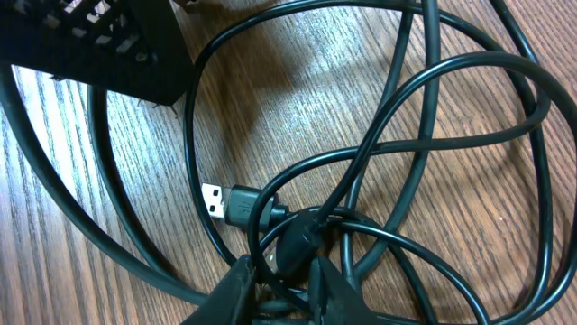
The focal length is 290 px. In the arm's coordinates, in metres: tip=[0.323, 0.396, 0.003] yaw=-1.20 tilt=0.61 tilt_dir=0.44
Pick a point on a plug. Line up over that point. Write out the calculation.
Plug: at (229, 202)
Going straight down, the gripper lands at: (285, 268)
Error right in the image ≈ -0.020 m
Error up in the image ≈ 0.022 m
Image right, in the arm's axes = (cos(yaw), sin(yaw)) = (cos(-1.20), sin(-1.20)) = (0.362, -0.932)
Image up, in the arm's axes = (-sin(yaw), cos(yaw)) = (0.932, 0.362)
Move = error right × image right + error up × image up = -0.020 × (0.362, -0.932) + 0.022 × (0.932, 0.362) = (0.013, 0.027) m
New position = tip + move = (0.323, 0.396) + (0.013, 0.027) = (0.336, 0.423) m
Length of the move = √(0.013² + 0.027²) = 0.030 m
Lined up to begin with (within 0.02 m)? 0.030 ≥ 0.02, so no
